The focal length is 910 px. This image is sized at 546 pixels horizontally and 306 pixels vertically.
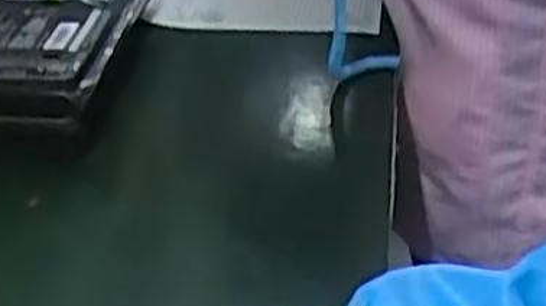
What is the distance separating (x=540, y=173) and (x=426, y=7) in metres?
0.185

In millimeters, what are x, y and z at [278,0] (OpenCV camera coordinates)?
(4, -127, 757)

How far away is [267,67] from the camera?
77.0cm

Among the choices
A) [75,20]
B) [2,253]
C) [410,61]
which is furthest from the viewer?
[410,61]

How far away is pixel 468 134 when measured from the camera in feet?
2.351

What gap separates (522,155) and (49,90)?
0.375 meters

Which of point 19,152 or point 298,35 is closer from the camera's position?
point 19,152

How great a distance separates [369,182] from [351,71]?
8.9 cm

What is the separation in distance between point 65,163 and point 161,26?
19.6 centimetres

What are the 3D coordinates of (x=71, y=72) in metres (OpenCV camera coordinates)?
(-0.126, -0.050, 0.567)

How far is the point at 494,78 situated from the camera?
683mm

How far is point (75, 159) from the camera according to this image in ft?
1.929

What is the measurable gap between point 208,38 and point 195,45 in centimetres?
1.3

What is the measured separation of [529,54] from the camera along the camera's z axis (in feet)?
2.235

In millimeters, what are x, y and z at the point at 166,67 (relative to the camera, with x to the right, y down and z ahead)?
(-90, -73, 770)

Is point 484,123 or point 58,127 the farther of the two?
point 484,123

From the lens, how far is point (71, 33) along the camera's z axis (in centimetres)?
61.1

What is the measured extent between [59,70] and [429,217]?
0.351m

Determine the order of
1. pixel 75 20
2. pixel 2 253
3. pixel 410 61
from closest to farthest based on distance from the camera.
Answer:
pixel 2 253 < pixel 75 20 < pixel 410 61

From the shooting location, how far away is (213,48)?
759mm

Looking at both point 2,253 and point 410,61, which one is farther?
point 410,61

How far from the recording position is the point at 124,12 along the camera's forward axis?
656 mm

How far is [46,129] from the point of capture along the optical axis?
1.887ft
